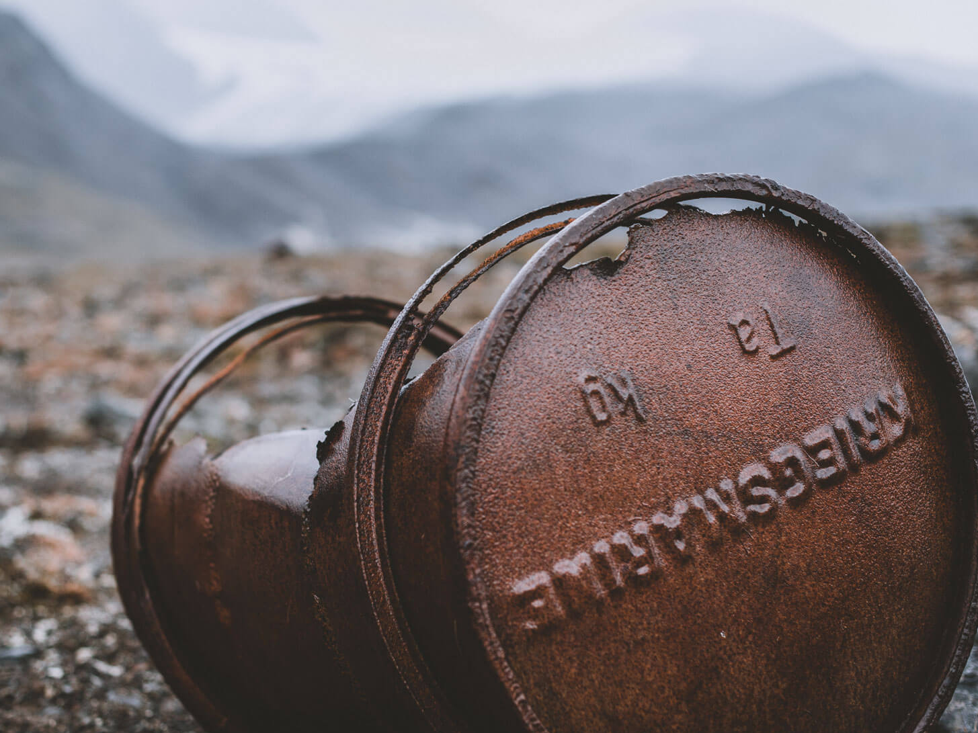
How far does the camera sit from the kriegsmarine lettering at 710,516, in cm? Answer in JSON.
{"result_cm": 87.3}

